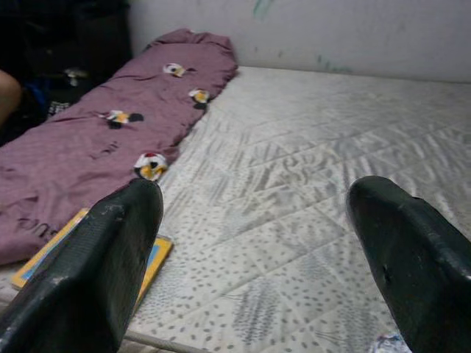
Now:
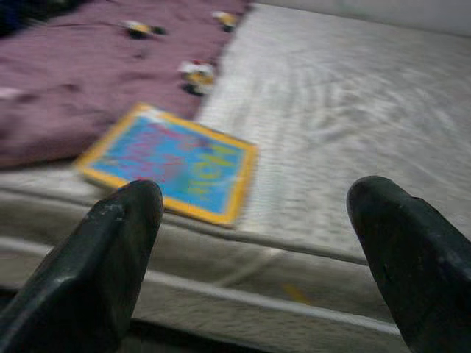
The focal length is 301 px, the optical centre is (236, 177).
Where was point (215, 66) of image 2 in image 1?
[172, 152]
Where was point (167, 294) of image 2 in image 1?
out of view
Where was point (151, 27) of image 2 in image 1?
[129, 115]
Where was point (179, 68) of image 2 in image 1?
[134, 163]
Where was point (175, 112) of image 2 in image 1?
hidden
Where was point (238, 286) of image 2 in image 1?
out of view
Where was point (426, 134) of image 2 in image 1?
[344, 216]
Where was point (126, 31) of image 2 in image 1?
[108, 122]
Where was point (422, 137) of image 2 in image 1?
[337, 220]
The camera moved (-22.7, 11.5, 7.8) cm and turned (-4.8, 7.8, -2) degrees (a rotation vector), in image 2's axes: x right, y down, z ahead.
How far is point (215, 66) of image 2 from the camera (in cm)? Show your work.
In image 1: (172, 152)
Lens distortion: small
With the camera's turn undone = (172, 152) rotated by (4.8, -7.8, 2) degrees = (128, 122)
Disparity in x = 128 − 215 = -87 px
Pixels from centre = 128 − 236 = -108 px
Depth = (focal length × move right − pixels from centre × move ahead) ÷ disparity = (301 × (-22.7) − (-108) × 7.8) ÷ (-87) = (-6832.7 − (-842.4)) ÷ (-87) = -5990.3 ÷ (-87) = 68.9 cm
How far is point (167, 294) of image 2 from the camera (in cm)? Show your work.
In image 1: out of view, so can't triangulate
Depth by eye ≈ 36.6 cm
